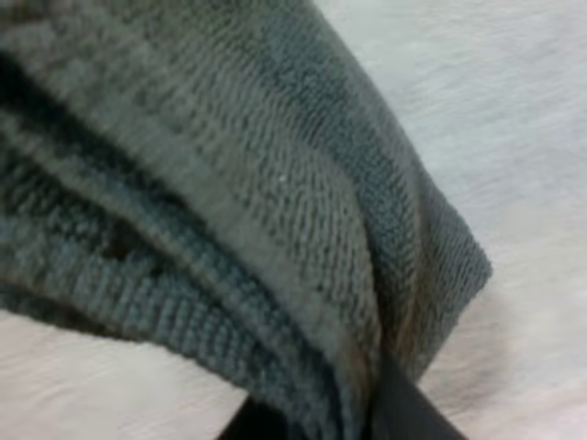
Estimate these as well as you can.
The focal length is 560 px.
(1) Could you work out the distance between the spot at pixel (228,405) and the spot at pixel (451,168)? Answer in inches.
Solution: 4.8
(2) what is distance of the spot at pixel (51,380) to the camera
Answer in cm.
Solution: 20.3
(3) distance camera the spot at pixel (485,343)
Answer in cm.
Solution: 22.2
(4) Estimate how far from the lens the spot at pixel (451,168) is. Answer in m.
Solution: 0.204
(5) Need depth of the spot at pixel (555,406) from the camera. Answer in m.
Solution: 0.233
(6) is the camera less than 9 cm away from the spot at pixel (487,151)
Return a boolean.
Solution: False
